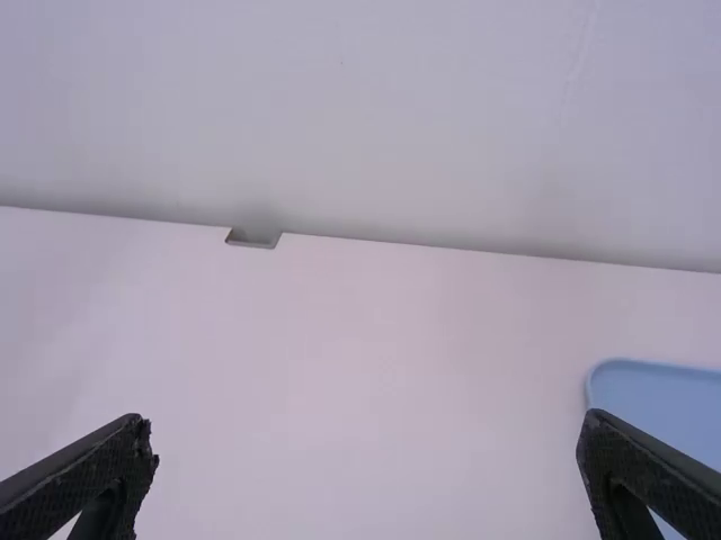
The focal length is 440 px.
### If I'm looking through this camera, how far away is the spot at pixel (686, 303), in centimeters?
It's roughly 44.2 centimeters from the lens.

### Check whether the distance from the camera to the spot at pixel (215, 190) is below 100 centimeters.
Yes.

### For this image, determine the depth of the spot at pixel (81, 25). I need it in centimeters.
42.6 centimeters, roughly.

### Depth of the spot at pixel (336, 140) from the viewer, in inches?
About 18.2 inches.

